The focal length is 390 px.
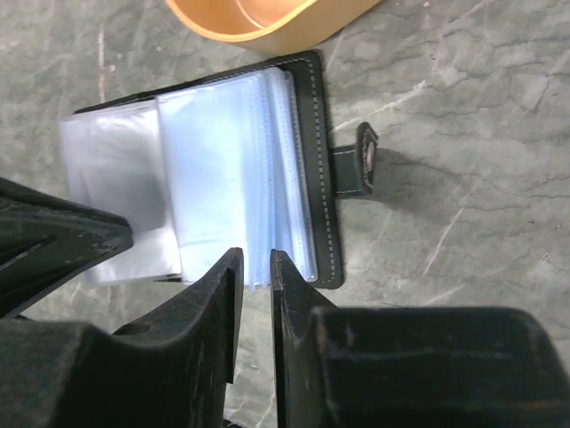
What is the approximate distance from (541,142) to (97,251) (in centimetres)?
19.3

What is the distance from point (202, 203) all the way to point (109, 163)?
0.062m

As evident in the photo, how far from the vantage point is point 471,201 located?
0.489ft

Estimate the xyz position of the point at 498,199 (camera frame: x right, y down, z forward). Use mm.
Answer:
(79, -5, 145)

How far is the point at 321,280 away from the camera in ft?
0.590

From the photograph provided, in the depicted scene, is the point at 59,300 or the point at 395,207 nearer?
the point at 395,207

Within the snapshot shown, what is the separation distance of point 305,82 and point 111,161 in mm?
114

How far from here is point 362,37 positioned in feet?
0.508

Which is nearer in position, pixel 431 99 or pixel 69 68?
pixel 431 99

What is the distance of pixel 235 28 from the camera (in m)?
0.155

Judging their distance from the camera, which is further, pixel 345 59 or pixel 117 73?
pixel 117 73

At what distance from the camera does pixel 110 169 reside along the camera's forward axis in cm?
20.8

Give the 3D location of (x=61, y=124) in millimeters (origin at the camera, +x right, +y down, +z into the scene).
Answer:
(-131, -52, 220)

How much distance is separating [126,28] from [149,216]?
0.103m

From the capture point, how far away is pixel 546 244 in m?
0.141

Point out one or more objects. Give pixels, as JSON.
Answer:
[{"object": "snap strap", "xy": [363, 160]}]

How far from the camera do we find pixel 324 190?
0.563 feet

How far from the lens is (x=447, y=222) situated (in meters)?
0.154
